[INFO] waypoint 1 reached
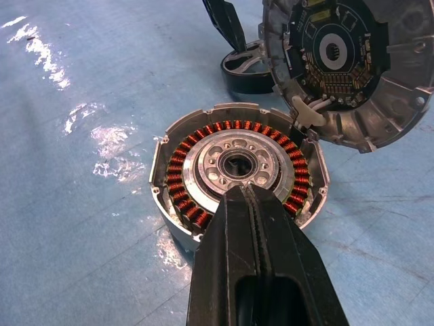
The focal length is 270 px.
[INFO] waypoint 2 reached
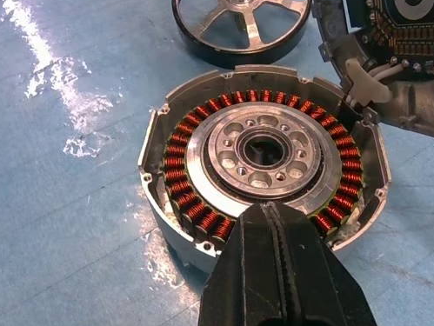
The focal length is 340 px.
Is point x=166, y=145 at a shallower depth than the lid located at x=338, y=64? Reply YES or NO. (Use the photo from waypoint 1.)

NO

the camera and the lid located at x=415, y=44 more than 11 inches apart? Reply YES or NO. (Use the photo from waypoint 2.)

NO

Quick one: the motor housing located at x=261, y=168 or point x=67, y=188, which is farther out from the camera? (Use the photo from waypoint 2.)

point x=67, y=188

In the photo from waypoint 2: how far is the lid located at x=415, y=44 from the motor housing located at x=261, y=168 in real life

2.6 inches

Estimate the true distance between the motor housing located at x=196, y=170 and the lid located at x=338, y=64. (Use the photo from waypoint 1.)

3.4 inches

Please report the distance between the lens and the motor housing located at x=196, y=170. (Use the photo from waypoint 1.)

5.7 inches

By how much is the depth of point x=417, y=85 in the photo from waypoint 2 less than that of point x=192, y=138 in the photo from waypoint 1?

2.0 inches

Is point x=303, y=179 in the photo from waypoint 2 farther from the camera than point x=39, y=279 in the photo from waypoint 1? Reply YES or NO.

NO

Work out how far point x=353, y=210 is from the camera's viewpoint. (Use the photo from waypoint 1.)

6.2 inches

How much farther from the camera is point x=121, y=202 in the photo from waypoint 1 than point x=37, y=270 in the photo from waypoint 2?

1.2 inches

